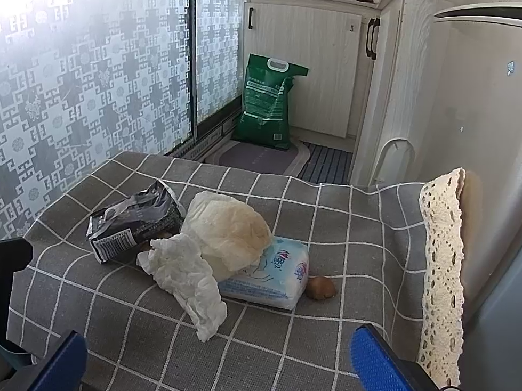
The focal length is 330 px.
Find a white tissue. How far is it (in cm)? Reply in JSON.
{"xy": [175, 263], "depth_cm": 19.9}
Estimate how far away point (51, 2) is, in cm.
46.6
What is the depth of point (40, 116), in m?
0.564
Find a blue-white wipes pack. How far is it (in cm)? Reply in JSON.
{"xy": [275, 283], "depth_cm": 20.9}
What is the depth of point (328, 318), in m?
0.201
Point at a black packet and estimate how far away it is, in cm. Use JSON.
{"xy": [151, 213], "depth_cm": 23.7}
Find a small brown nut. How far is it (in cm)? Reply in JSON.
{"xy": [320, 287], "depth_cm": 21.6}
